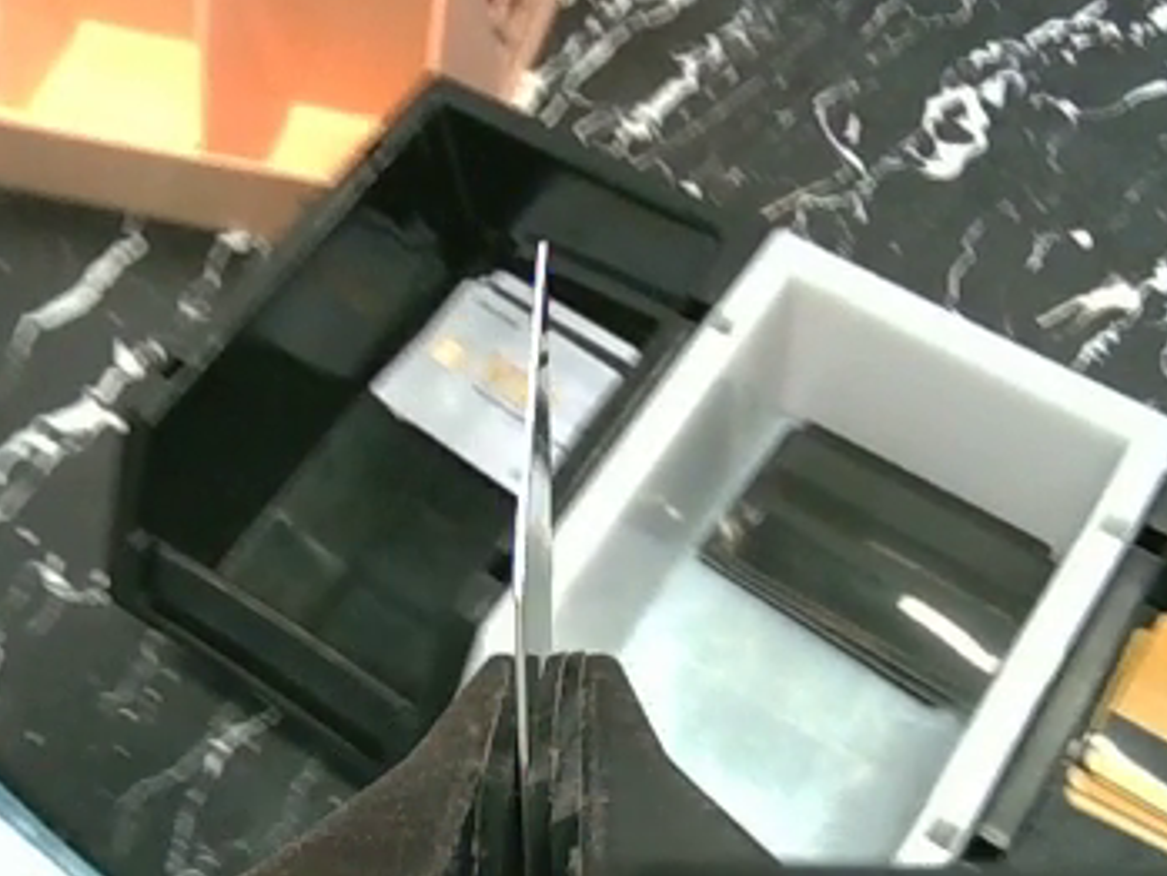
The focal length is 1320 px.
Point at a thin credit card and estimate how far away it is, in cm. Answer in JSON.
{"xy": [466, 386], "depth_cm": 43.1}
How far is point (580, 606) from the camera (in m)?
0.343
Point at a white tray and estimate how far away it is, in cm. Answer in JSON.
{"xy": [1061, 436], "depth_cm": 34.5}
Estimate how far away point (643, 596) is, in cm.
39.0
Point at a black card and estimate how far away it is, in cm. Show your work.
Pixel: (877, 560)
Edges: (828, 644), (922, 482)
Size in the image = √((922 - 828)² + (644 - 482)²) = 187 px
Real size ≈ 5.9 cm
Depth = focal length × real size / size in the image = 1320 × 5.9 / 187 = 41.6 cm
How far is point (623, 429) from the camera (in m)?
0.339
